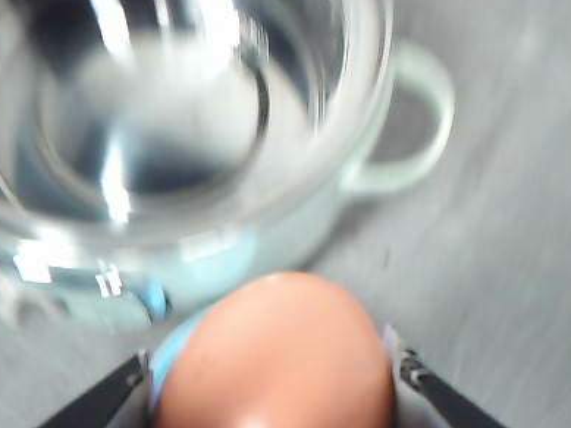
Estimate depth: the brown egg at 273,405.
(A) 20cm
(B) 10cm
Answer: B
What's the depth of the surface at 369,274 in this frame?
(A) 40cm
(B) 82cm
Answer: A
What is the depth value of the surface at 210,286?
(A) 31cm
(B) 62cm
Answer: A
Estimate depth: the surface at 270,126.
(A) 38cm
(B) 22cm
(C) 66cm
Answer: A
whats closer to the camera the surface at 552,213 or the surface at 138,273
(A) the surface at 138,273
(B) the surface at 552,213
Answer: A
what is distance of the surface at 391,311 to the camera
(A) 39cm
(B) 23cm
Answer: A
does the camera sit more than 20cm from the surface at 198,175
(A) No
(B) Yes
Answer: B
